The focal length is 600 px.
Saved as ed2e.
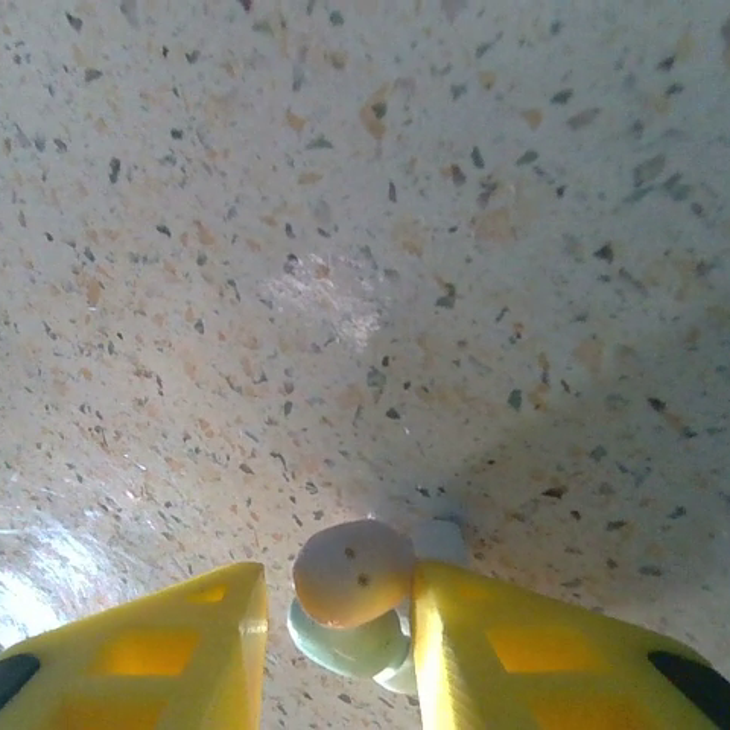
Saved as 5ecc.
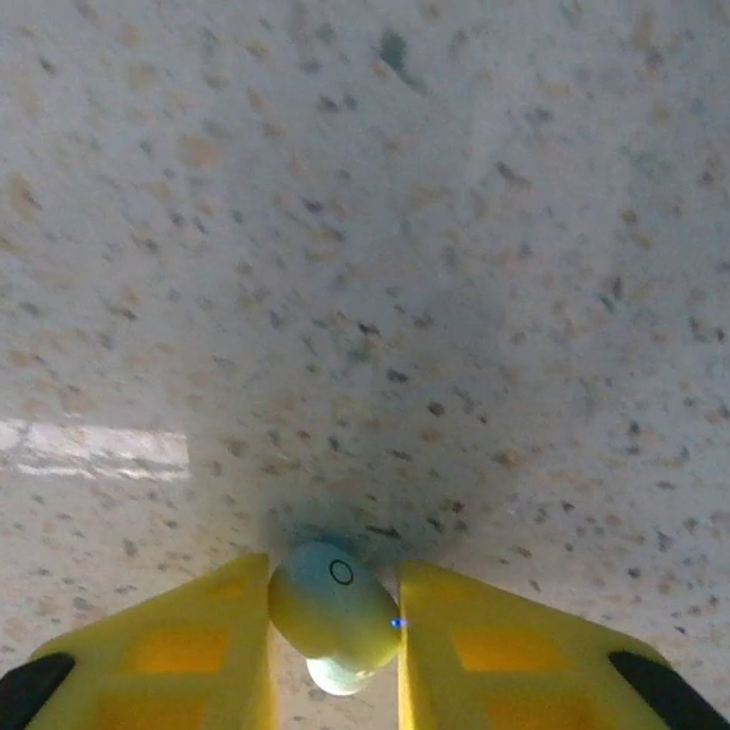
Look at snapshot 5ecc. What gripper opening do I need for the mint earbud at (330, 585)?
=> That'd be about 1.6 cm.
